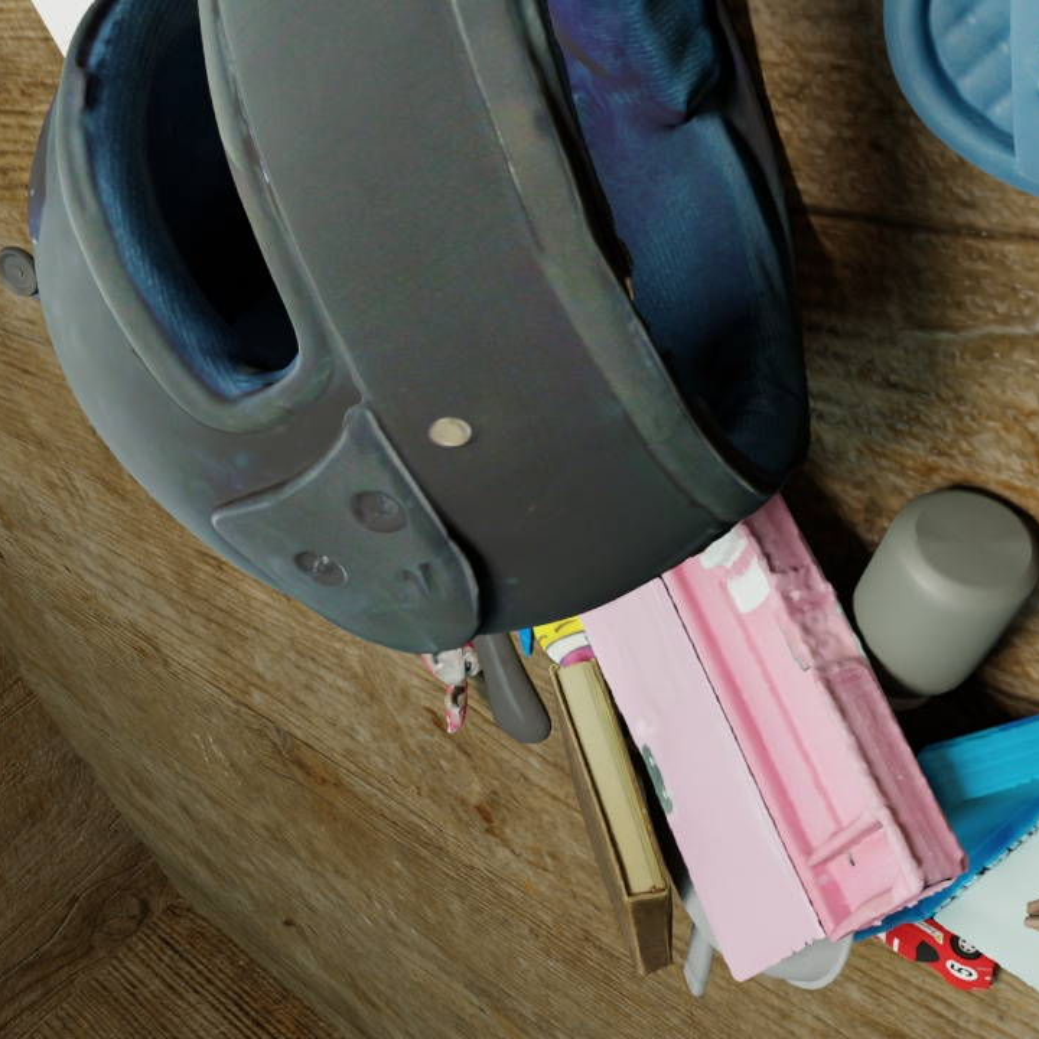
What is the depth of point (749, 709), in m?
0.607
